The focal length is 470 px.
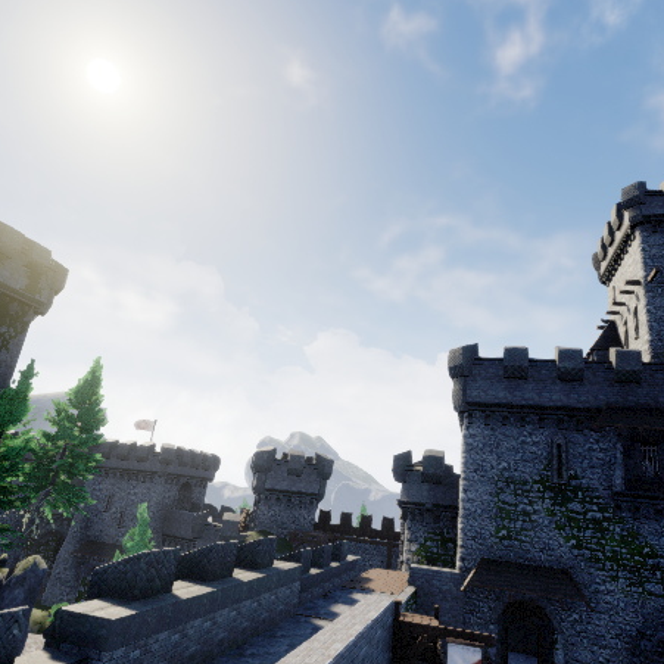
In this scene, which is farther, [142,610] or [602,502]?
[602,502]

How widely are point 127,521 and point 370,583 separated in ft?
124

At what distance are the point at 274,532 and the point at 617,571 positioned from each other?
26.9 m

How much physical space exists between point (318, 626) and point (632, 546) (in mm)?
17350

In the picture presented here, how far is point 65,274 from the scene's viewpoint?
3640 centimetres

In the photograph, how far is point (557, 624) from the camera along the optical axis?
884 inches

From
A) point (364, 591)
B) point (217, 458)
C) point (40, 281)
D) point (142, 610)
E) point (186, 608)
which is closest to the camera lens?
point (142, 610)

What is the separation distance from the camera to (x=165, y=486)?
54.0 metres

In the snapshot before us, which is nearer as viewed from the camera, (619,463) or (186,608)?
(186,608)

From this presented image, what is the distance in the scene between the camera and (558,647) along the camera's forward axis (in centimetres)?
2203

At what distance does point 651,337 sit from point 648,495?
42.3ft

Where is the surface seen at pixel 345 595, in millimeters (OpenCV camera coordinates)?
(680, 12139, 21183)

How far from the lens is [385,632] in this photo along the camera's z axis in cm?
1452

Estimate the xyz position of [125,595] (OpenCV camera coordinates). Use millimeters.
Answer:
(-4385, 5703, 10305)

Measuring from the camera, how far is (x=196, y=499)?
59590 millimetres

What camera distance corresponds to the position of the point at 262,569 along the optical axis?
15.8 meters

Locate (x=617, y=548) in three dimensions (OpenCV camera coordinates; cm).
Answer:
(1481, 1124, 2289)

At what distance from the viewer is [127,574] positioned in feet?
34.3

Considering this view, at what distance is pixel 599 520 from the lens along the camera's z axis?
23562mm

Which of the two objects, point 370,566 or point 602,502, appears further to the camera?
point 370,566

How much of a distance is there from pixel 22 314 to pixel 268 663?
31.4 m

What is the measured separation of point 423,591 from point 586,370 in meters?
15.4

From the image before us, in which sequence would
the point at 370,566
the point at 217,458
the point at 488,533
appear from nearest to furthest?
the point at 488,533
the point at 370,566
the point at 217,458
